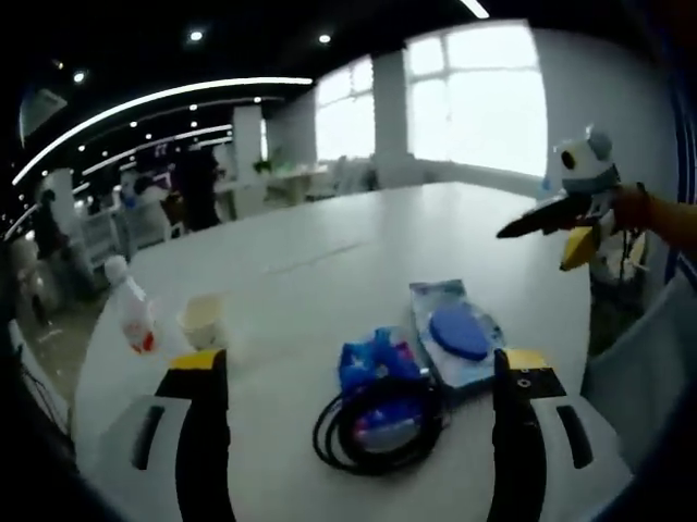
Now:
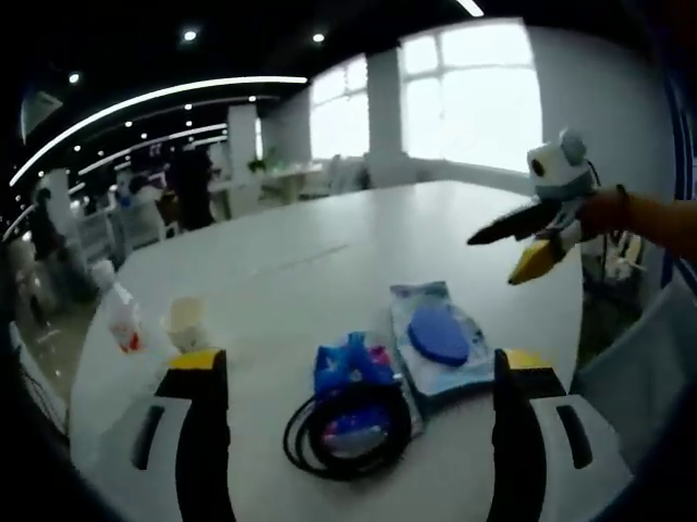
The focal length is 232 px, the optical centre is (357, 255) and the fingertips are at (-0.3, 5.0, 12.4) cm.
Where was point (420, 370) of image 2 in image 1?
[444, 364]
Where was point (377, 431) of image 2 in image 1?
[410, 424]
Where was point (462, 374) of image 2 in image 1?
[483, 368]
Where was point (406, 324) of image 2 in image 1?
[427, 321]
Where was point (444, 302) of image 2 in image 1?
[461, 300]
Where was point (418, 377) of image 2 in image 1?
[443, 371]
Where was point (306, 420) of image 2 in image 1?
[335, 417]
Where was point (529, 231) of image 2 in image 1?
[555, 226]
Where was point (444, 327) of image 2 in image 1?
[464, 324]
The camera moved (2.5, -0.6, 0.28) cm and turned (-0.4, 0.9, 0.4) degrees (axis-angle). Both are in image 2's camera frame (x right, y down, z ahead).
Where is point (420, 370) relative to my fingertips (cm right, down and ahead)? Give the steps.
In image 1: (444, 364)
Lens distortion: too large to triangulate
Estimated depth ≈ 22.6 cm
Right of the camera ≈ 6.9 cm
Down from the camera ≈ 12.7 cm
From the fingertips = (right, down, depth) − fingertips = (6.9, 12.7, 22.6) − (-0.3, 5.0, 12.4) = (7.2, 7.7, 10.2) cm
Between the fingers? no
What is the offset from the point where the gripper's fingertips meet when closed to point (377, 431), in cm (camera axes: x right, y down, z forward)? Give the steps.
In image 1: (410, 424)
Lens distortion: too large to triangulate
Estimated depth ≈ 15.0 cm
Right of the camera ≈ 1.6 cm
Down from the camera ≈ 14.5 cm
From the fingertips = (right, down, depth) − fingertips = (1.6, 14.5, 15.0) − (-0.3, 5.0, 12.4) = (1.9, 9.5, 2.6) cm
Between the fingers? no
